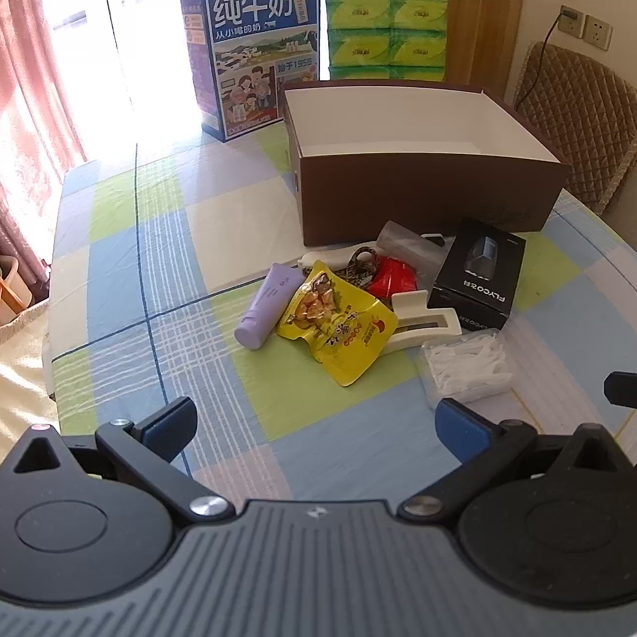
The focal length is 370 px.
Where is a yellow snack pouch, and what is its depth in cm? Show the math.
Pixel: (344, 324)
Opposite edges: (314, 357), (360, 289)
Span in the image = sqrt((360 - 314)**2 + (357 - 289)**2) = 82 px
Real span ~ 7.4 cm
Distance from the camera = focal length * real span / span in the image = 370 * 7.4 / 82 = 33.4 cm
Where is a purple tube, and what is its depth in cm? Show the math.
Pixel: (281, 281)
Opposite edges: (254, 296), (282, 314)
Span in the image = sqrt((282 - 254)**2 + (314 - 296)**2) = 33 px
Real span ~ 3.4 cm
Distance from the camera = focal length * real span / span in the image = 370 * 3.4 / 33 = 38.1 cm
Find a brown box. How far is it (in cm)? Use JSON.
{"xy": [423, 156], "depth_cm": 33.4}
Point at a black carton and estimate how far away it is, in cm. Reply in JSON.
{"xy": [477, 277], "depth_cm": 33.4}
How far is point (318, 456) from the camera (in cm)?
28.1
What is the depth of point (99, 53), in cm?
96.9
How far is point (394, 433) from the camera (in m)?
0.291
